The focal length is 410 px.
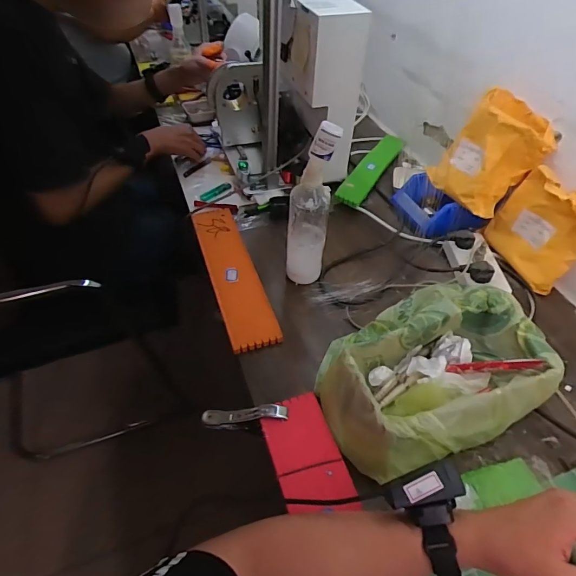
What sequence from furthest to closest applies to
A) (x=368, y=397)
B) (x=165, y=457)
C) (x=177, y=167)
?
1. (x=165, y=457)
2. (x=177, y=167)
3. (x=368, y=397)

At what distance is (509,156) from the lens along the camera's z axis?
2.361 ft

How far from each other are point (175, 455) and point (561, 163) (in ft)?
4.131

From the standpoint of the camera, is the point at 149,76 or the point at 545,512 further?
the point at 149,76

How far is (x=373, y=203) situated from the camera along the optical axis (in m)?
0.888

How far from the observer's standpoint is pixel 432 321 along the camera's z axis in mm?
545

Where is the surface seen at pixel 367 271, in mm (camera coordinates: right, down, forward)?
(144, -30, 737)

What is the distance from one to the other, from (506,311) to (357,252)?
0.298 meters

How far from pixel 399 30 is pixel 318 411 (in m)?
0.945

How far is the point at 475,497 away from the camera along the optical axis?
1.570ft

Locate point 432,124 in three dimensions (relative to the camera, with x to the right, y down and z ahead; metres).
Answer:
(0.338, -0.384, 0.951)

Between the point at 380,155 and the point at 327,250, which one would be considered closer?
the point at 327,250

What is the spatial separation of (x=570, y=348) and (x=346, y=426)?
0.409 meters

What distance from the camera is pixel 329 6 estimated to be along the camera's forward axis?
26.77 inches

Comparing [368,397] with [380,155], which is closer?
[368,397]

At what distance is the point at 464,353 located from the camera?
0.562 meters

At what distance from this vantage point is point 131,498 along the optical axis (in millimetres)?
1257

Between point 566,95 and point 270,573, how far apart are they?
0.795 meters

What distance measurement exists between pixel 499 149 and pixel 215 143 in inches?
25.76

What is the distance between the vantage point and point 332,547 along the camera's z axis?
1.232 feet

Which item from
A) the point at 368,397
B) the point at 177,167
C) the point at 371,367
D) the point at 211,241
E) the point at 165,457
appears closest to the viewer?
the point at 368,397

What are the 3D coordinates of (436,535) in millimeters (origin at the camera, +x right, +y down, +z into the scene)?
(134, 224, 367)

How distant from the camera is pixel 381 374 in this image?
54.1 centimetres
